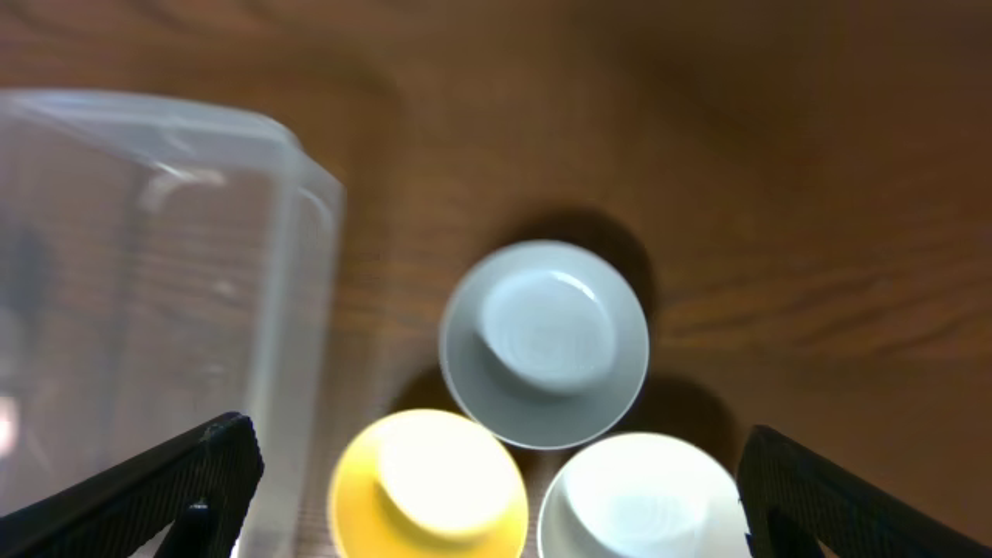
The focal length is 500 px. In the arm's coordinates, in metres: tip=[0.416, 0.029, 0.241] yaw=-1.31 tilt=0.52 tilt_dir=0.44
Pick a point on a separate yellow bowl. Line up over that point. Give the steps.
Separate yellow bowl: pixel (428, 495)
Going straight down, the gripper lands at: (529, 360)
Error right in the image: about -0.068 m
Error up in the image: about -0.092 m
Image right, in the arm's axes = (cos(yaw), sin(yaw)) = (cos(-1.31), sin(-1.31)) = (0.258, -0.966)
Image up, in the arm's axes = (-sin(yaw), cos(yaw)) = (0.966, 0.258)
Move = error right * image right + error up * image up = -0.068 * (0.258, -0.966) + (-0.092) * (0.966, 0.258) = (-0.106, 0.042) m
Target = tip + move = (0.416, 0.029) + (-0.106, 0.042) = (0.310, 0.071) m
Length of the move = sqrt((-0.106)^2 + 0.042^2) = 0.114 m
Lined up before the move (within 0.02 m)? 0.114 >= 0.02, so no
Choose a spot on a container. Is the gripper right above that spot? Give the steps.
Container: pixel (171, 203)
Going straight down, the gripper lands at: (529, 360)
Error right in the image: about -0.266 m
Error up in the image: about 0.111 m
Image right, in the arm's axes = (cos(yaw), sin(yaw)) = (cos(-1.31), sin(-1.31)) = (0.258, -0.966)
Image up, in the arm's axes = (-sin(yaw), cos(yaw)) = (0.966, 0.258)
Move = error right * image right + error up * image up = -0.266 * (0.258, -0.966) + 0.111 * (0.966, 0.258) = (0.039, 0.286) m
Target = tip + move = (0.416, 0.029) + (0.039, 0.286) = (0.455, 0.315) m
Length of the move = sqrt(0.039^2 + 0.286^2) = 0.289 m
Lined up (within 0.02 m)? 0.289 >= 0.02, so no
